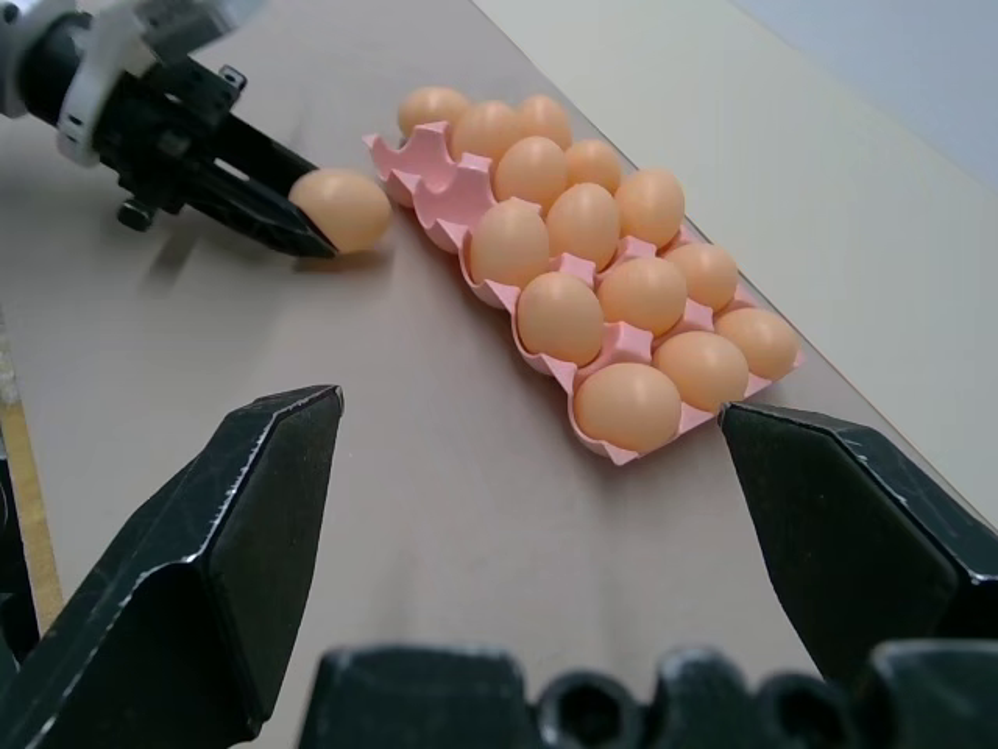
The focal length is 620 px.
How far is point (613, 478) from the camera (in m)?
0.276
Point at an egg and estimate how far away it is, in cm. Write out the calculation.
Position in the image: (629, 406)
Opposite edges: (579, 388), (678, 421)
Apparent span = √((678 − 579)² + (421 − 388)²) = 104 px
Actual span ≈ 4.2 cm
Distance from the camera = focal length × actual span / apparent span = 620 × 4.2 / 104 = 25.0 cm
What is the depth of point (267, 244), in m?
0.293
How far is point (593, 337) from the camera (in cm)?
27.3
